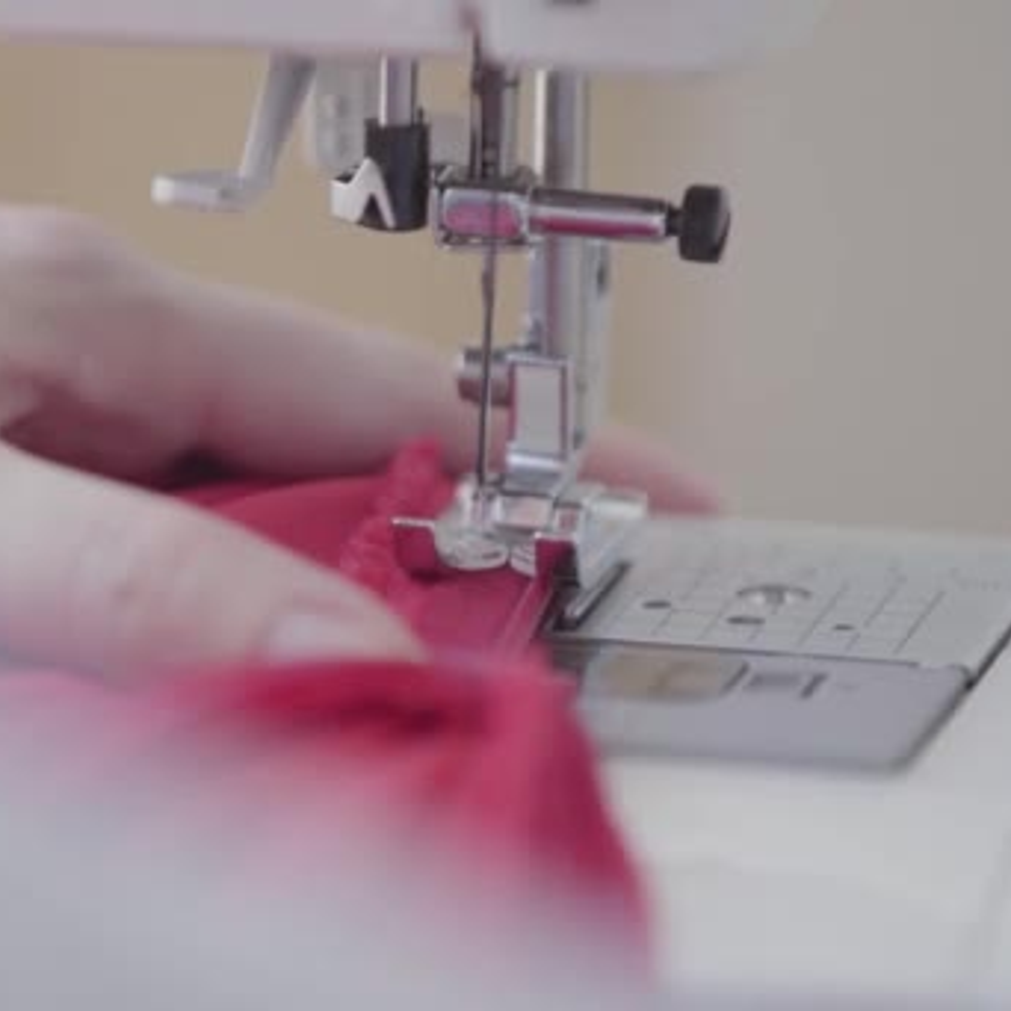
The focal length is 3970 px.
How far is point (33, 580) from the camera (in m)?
0.334
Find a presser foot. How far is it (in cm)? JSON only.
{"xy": [527, 536], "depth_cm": 40.3}
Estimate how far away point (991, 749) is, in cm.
36.0
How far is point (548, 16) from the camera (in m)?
0.366
